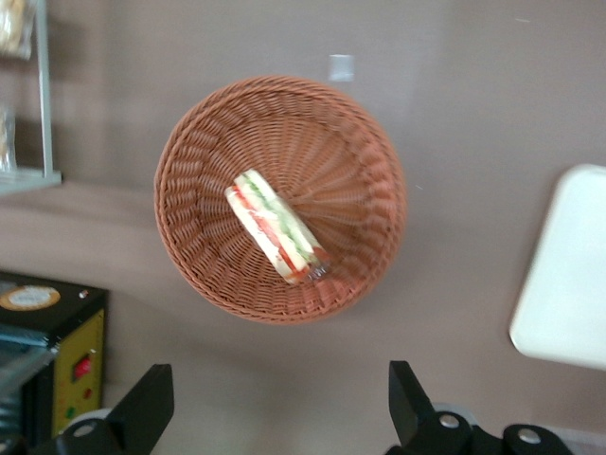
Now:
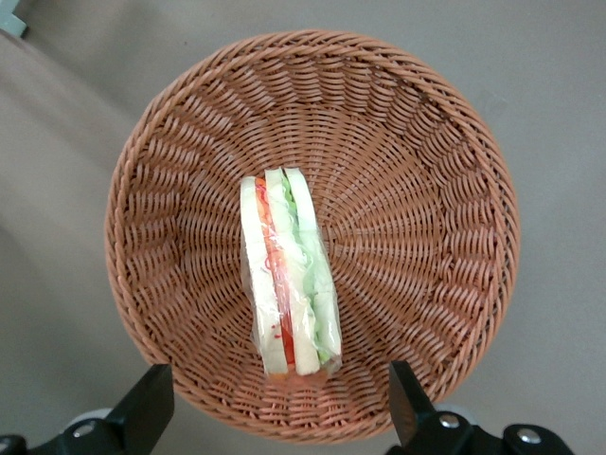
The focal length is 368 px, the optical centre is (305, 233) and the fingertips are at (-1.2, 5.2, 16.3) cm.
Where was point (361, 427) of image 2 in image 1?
[363, 287]
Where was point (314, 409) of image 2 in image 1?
[336, 292]
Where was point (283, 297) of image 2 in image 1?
[275, 240]
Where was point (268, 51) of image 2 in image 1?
[228, 97]
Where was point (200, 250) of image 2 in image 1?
[216, 222]
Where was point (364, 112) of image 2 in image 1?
[298, 114]
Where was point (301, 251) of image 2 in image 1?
[273, 213]
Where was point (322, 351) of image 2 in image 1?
[304, 255]
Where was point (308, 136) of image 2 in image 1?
[265, 136]
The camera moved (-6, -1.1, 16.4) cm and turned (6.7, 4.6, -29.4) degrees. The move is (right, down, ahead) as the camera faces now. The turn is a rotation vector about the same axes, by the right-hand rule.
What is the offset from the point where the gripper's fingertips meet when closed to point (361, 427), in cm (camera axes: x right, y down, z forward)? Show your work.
Match in image 1: (363, 287)
Lens distortion: small
Without the rotation = (363, 287) rotated by (-6.7, -4.6, 29.4) degrees = (290, 344)
Disparity in y = 344 − 427 = -83 px
Pixels from centre = 344 − 233 = 111 px
Depth = (focal length × move down − pixels from centre × move ahead) ÷ disparity = (368 × (-1.1) − 111 × 16.4) ÷ (-83) = (-404.8 − 1820.4) ÷ (-83) = -2225.2 ÷ (-83) = 26.8 cm
Right of the camera = (x − centre x) × depth ÷ focal length = (361 − 305) × 26.8 ÷ 368 = 4.1 cm
Down from the camera = (y − centre y) × depth ÷ focal length = (427 − 233) × 26.8 ÷ 368 = 14.1 cm
From the fingertips = (right, down, depth) − fingertips = (4.1, 14.1, 26.8) − (-1.2, 5.2, 16.3) = (5.3, 8.9, 10.5) cm
Is that point where the fingertips would close? no
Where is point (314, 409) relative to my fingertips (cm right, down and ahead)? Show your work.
Match in image 1: (336, 292)
Lens distortion: small
Without the rotation = (336, 292) rotated by (-6.7, -4.6, 29.4) degrees = (263, 336)
Disparity in y = 336 − 409 = -73 px
Pixels from centre = 336 − 233 = 103 px
Depth = (focal length × move down − pixels from centre × move ahead) ÷ disparity = (368 × (-1.1) − 103 × 16.4) ÷ (-73) = (-404.8 − 1689.2) ÷ (-73) = -2094 ÷ (-73) = 28.7 cm
Right of the camera = (x − centre x) × depth ÷ focal length = (314 − 305) × 28.7 ÷ 368 = 0.7 cm
Down from the camera = (y − centre y) × depth ÷ focal length = (409 − 233) × 28.7 ÷ 368 = 13.7 cm
From the fingertips = (right, down, depth) − fingertips = (0.7, 13.7, 28.7) − (-1.2, 5.2, 16.3) = (1.9, 8.5, 12.4) cm
Is that point where the fingertips would close? no
